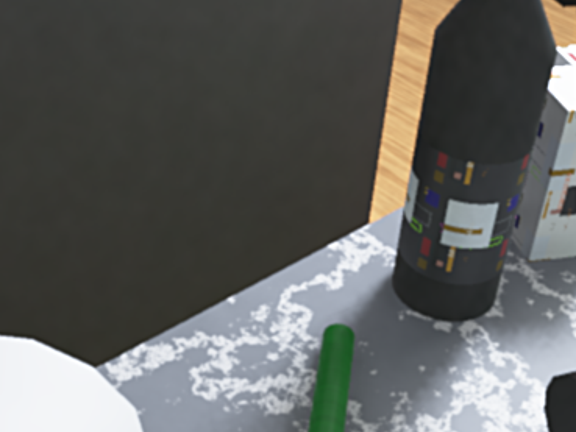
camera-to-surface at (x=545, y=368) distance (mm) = 819
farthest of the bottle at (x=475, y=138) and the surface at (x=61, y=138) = surface at (x=61, y=138)
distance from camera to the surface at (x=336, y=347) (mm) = 783
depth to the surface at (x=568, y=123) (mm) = 837
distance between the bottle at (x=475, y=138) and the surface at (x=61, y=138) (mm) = 481
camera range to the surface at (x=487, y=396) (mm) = 790
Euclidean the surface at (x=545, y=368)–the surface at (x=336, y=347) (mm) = 168
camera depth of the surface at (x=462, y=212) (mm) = 787
